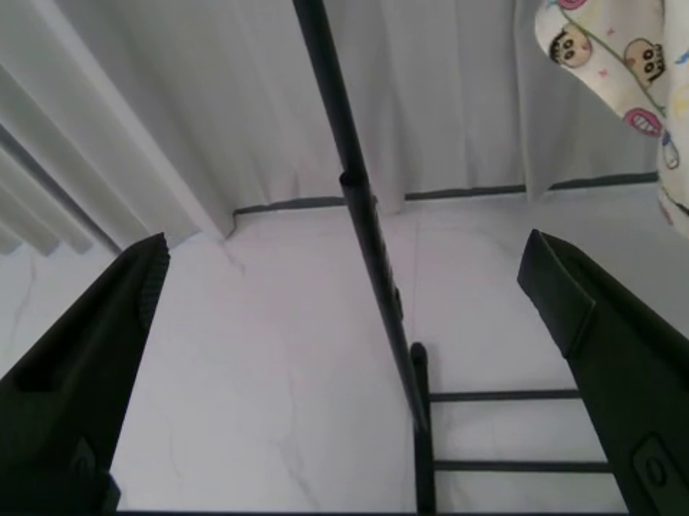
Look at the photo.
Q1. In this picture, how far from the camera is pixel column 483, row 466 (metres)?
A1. roughly 0.94 m

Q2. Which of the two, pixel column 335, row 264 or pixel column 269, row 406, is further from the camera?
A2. pixel column 335, row 264

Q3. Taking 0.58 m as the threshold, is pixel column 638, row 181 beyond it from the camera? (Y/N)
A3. Y

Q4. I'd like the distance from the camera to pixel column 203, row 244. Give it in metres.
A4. roughly 1.50 m

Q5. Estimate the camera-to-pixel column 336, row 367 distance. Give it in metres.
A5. roughly 1.14 m

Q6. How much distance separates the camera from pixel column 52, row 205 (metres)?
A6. roughly 1.37 m

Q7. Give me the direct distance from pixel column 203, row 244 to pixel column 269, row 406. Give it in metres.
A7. roughly 0.63 m

